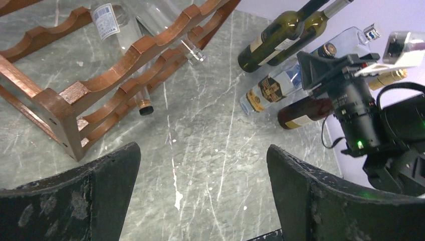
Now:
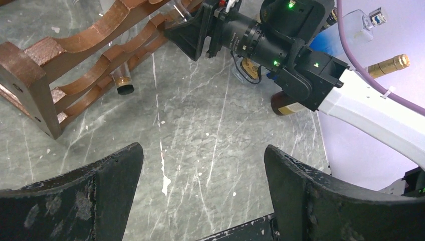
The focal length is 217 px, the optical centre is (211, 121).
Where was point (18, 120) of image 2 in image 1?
[48, 143]
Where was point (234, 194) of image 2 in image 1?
[245, 207]
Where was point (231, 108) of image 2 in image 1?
[238, 125]
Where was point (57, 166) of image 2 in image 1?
hidden
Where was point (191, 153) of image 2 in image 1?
[201, 169]
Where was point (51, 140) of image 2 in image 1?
[75, 161]
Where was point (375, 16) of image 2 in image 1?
[369, 32]
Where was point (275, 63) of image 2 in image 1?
moved
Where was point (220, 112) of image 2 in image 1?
[228, 128]
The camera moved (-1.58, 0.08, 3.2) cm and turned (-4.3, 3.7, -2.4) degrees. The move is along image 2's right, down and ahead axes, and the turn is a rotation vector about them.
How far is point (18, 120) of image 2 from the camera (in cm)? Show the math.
Match in image 1: (48, 143)
Lens distortion: small
With the camera's turn undone = (48, 143) rotated by (4.3, -3.7, 2.4) degrees = (25, 120)
Disparity in x = 25 - 18 = 7 px, too small to triangulate
Depth: about 33.9 cm
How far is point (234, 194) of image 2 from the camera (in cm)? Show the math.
Match in image 1: (245, 207)
Lens distortion: small
With the camera's turn undone = (245, 207) rotated by (4.3, -3.7, 2.4) degrees = (227, 189)
Disparity in x = 227 - 234 = -7 px, too small to triangulate
Depth: about 52.5 cm
